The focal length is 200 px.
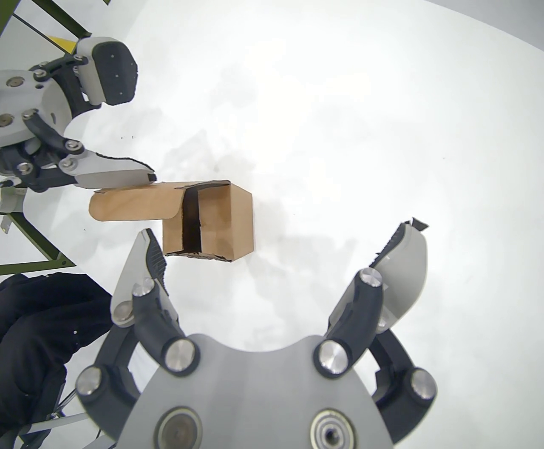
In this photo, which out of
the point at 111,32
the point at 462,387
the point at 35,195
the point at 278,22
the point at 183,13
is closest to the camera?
the point at 462,387

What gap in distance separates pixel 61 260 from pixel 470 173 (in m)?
0.836

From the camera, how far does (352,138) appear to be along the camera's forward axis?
25.4 cm

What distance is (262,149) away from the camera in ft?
0.925

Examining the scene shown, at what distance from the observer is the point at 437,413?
0.726ft

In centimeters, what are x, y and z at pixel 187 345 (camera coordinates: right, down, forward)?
(-2.2, 3.8, 5.9)

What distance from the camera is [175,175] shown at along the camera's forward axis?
313mm

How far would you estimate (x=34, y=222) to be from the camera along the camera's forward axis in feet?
1.279

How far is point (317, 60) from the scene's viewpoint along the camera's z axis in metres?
0.265

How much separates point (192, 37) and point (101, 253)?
38.7cm

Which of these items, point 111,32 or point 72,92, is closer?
point 72,92

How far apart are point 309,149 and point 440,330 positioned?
0.906 ft

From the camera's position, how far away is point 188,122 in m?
0.310

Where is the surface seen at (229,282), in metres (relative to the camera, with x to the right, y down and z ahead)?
(-0.047, 0.094, 0.290)

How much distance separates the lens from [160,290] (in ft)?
0.271

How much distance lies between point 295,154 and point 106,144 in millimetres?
325

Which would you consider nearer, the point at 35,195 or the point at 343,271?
the point at 343,271
